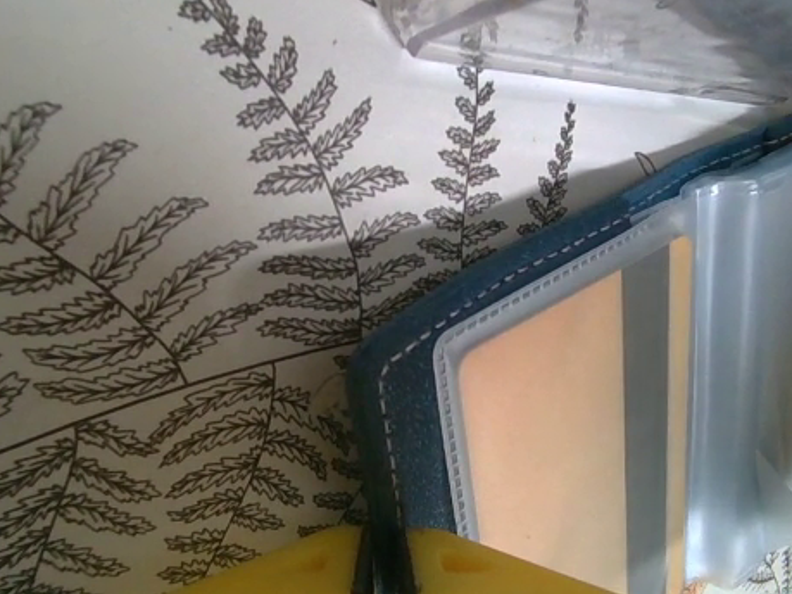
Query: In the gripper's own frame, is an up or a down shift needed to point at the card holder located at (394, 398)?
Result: up
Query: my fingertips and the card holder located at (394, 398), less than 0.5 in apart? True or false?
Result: false
